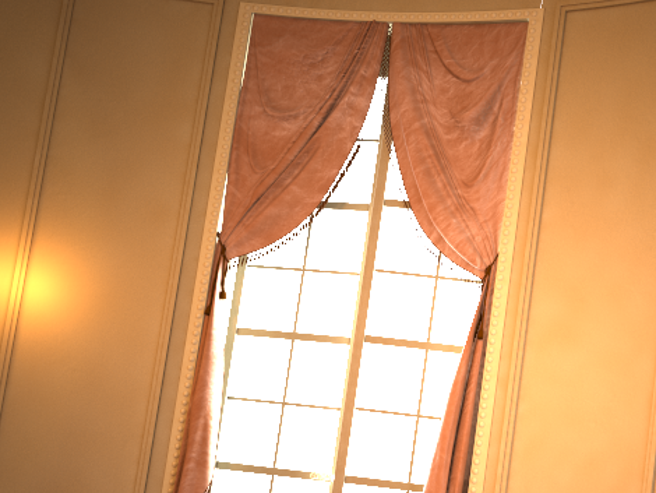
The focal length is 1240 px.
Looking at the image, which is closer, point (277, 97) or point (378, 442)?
point (378, 442)

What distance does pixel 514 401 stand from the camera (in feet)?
16.2

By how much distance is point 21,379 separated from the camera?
5.59m

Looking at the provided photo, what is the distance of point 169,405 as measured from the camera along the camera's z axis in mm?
5534

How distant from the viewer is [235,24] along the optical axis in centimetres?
591

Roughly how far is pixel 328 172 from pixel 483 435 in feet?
4.62

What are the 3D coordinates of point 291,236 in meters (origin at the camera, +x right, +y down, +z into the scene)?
(-0.16, -0.04, 5.62)

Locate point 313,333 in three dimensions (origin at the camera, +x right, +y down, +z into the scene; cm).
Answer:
(-7, 39, 569)

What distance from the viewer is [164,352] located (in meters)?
5.57

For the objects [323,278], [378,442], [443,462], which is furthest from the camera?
[323,278]

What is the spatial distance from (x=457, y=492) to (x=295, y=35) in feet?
7.30

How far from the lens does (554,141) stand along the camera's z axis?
5.18 m

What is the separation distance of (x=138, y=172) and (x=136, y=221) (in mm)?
223

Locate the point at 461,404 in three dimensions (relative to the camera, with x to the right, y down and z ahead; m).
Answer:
(0.55, 0.66, 5.14)

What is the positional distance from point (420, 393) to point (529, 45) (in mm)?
1568

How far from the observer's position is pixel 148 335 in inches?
221

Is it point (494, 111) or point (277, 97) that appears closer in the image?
point (494, 111)

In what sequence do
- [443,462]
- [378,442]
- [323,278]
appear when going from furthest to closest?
[323,278] → [378,442] → [443,462]

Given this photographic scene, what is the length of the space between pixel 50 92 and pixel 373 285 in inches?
65.7

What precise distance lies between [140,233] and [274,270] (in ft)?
2.01

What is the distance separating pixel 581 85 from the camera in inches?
204

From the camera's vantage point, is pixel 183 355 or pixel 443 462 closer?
pixel 443 462

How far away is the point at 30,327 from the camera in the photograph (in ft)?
18.5
